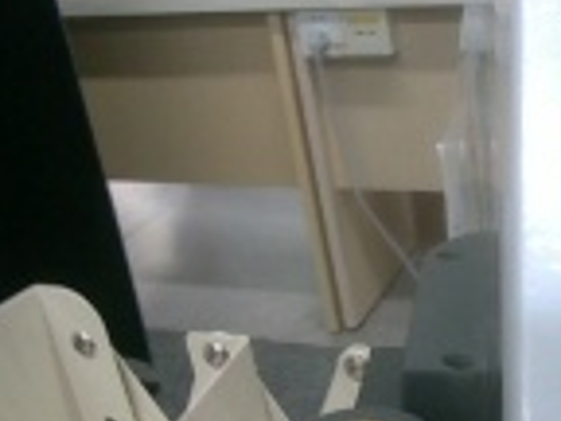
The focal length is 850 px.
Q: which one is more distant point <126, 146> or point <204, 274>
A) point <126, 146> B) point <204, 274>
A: B)
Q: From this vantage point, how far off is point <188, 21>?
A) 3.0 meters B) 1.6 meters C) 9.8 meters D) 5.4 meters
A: B)
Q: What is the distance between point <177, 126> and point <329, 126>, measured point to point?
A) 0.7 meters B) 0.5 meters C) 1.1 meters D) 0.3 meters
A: D)
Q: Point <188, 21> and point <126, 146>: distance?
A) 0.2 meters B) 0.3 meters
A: B)
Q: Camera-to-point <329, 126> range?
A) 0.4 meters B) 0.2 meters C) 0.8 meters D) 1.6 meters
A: D)
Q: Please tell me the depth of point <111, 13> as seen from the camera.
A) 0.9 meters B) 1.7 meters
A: B)
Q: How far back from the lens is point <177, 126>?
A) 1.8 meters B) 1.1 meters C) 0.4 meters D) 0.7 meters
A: A)
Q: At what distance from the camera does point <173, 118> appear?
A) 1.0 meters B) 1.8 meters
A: B)
